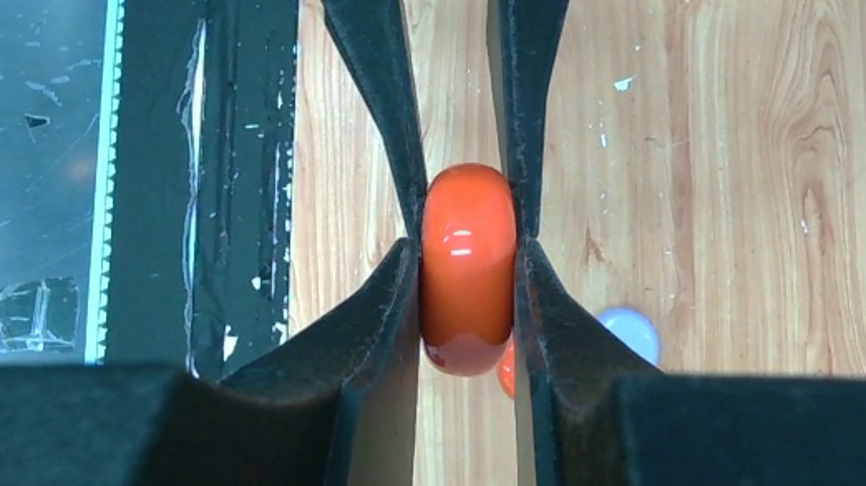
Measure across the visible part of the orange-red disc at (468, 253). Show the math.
Physical span ~ 4.5 cm
Edges: (463, 374), (473, 165)
Span in the image = sqrt((473 - 463)**2 + (374 - 165)**2) = 209 px
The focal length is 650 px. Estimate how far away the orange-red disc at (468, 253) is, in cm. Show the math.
Depth = focal length * physical span / span in the image = 650 * 4.5 / 209 = 14.0 cm
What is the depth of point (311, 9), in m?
0.45
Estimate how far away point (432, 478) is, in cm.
41.9
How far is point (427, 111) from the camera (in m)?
0.44
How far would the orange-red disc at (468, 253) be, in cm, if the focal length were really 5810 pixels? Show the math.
Depth = focal length * physical span / span in the image = 5810 * 4.5 / 209 = 125.1 cm
